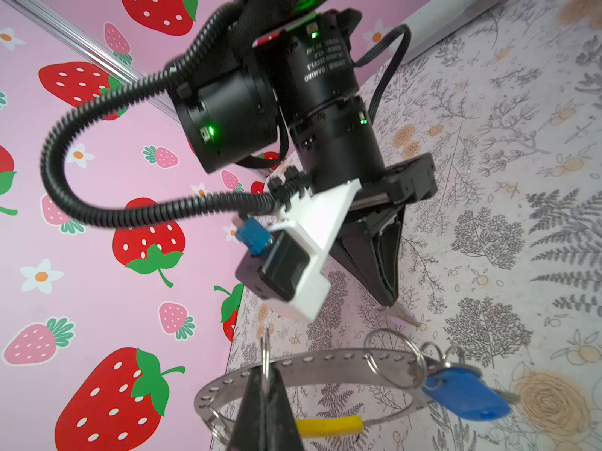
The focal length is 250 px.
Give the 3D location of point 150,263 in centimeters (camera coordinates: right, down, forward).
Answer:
(-36.6, 8.6, 56.1)

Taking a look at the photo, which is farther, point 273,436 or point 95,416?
point 95,416

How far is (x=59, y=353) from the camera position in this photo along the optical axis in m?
0.396

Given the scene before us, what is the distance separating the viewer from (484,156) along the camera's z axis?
0.337m

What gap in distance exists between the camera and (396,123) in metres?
0.484

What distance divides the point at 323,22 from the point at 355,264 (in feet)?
0.511

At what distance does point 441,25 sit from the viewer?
0.466 metres

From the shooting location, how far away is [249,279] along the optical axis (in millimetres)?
135

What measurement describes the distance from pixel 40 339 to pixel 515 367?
2.196 feet

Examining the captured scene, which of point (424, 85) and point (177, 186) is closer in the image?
point (424, 85)

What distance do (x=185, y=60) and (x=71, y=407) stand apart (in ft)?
1.880

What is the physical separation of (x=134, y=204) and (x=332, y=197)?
23.83 inches

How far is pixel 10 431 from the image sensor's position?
0.323 metres

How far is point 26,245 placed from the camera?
418 millimetres

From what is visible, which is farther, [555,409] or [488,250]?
[488,250]

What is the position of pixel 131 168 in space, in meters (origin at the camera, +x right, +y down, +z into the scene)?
(-0.449, -0.141, 0.615)

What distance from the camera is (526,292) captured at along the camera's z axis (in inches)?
9.84
